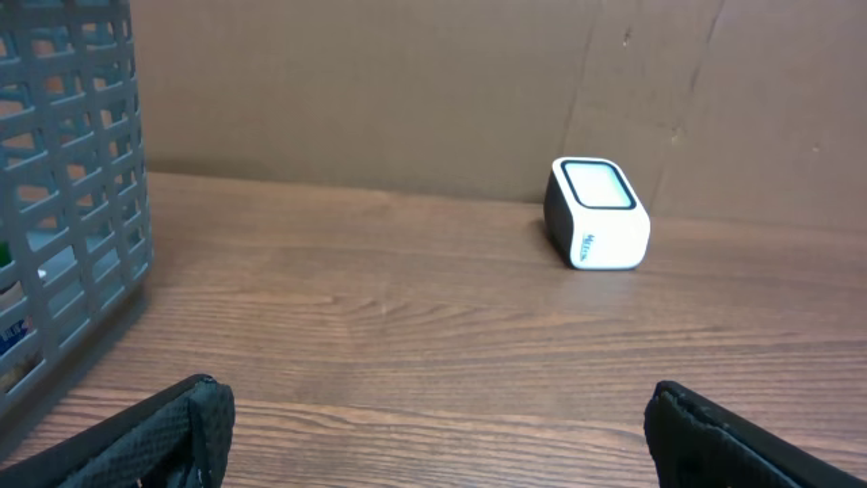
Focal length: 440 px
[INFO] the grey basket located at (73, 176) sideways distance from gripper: 20.3 centimeters left
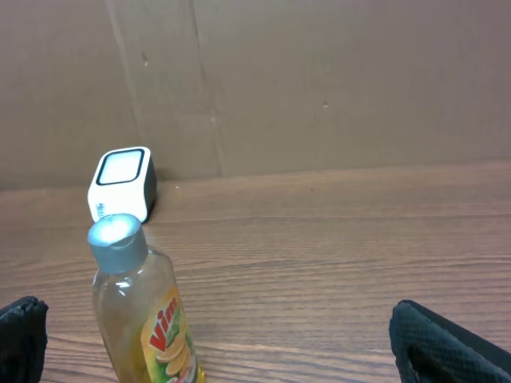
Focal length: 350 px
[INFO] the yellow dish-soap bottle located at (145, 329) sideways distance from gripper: 5.1 centimeters left
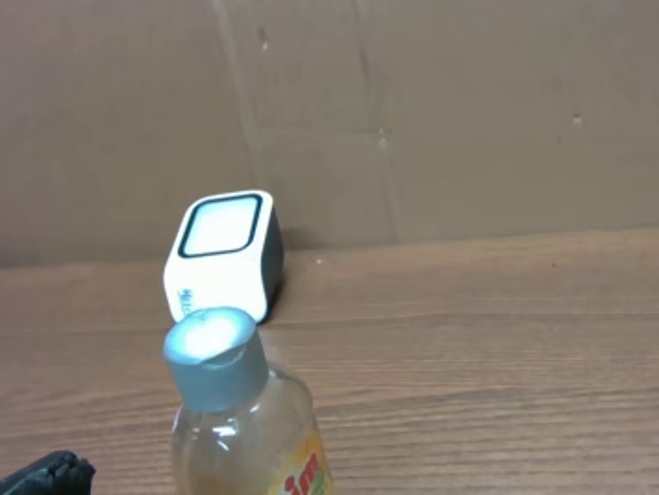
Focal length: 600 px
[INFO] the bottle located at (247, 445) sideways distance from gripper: 5.4 centimeters left
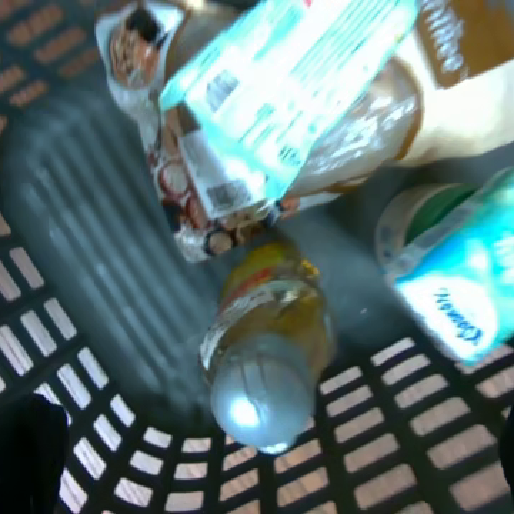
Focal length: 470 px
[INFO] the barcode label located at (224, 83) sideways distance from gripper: 2.5 centimeters left
